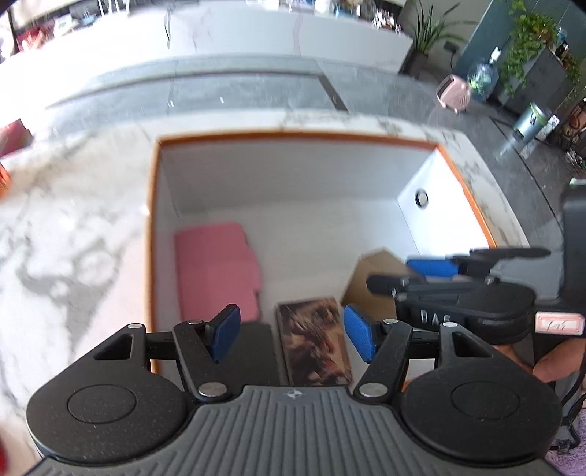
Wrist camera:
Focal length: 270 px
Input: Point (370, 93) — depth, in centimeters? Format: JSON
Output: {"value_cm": 123.7}
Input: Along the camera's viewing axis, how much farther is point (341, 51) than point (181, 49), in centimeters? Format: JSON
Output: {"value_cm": 22.8}
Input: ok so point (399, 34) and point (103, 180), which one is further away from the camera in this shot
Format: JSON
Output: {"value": "point (399, 34)"}
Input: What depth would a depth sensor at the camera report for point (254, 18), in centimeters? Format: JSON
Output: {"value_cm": 100.5}
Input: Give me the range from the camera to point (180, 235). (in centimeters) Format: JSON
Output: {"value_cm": 24.4}
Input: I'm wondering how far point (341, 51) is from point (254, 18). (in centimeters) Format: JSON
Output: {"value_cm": 54.2}
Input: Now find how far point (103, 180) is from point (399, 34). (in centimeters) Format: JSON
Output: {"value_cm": 173.1}
